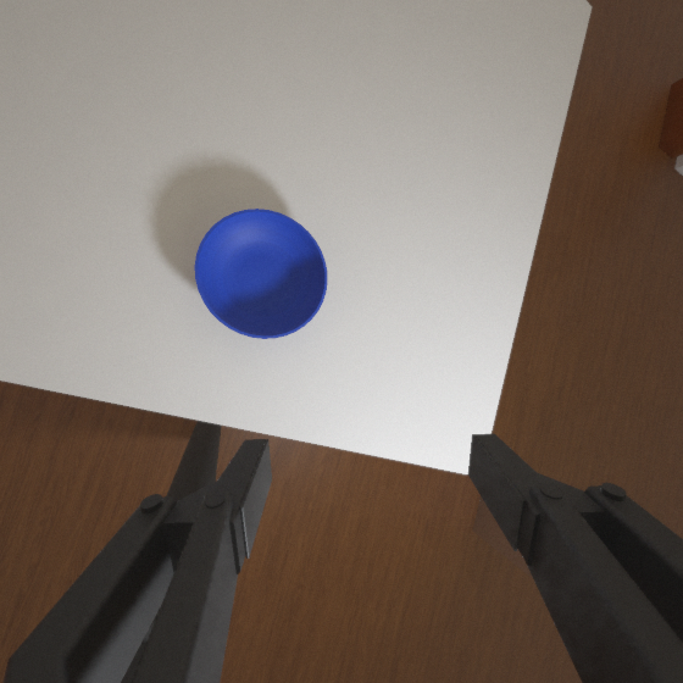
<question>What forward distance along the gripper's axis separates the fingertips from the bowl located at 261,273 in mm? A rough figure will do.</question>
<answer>270</answer>
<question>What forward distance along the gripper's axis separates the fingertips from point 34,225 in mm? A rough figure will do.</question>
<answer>218</answer>
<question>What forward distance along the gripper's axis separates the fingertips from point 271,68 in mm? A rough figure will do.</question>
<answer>338</answer>
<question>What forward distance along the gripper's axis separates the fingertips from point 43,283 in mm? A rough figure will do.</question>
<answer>206</answer>
